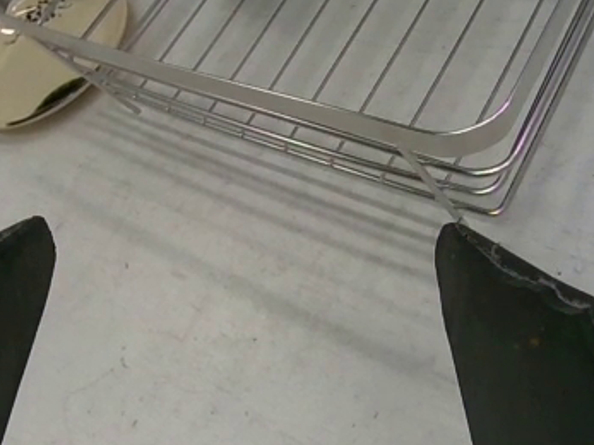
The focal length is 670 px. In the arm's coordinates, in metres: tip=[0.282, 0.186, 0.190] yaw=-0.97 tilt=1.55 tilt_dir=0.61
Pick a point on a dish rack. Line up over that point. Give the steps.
Dish rack: pixel (386, 33)
Spot straight below the gripper: (415, 441)
Error right in the image ≈ 0.014 m (as if seen from straight overhead; perspective puts the point's pixel left of the landing spot)
Error up in the image ≈ 0.231 m
Image right, in the arm's axes = (cos(yaw), sin(yaw)) = (cos(-0.97), sin(-0.97)) = (0.565, -0.825)
Image up, in the arm's axes = (-sin(yaw), cos(yaw)) = (0.825, 0.565)
Move = error right × image right + error up × image up = 0.014 × (0.565, -0.825) + 0.231 × (0.825, 0.565) = (0.198, 0.119) m
Goal = tip + move = (0.282, 0.186) + (0.198, 0.119) = (0.480, 0.305) m
Length of the move = √(0.198² + 0.119²) = 0.231 m
Lined up to begin with (within 0.02 m)? 0.231 ≥ 0.02, so no
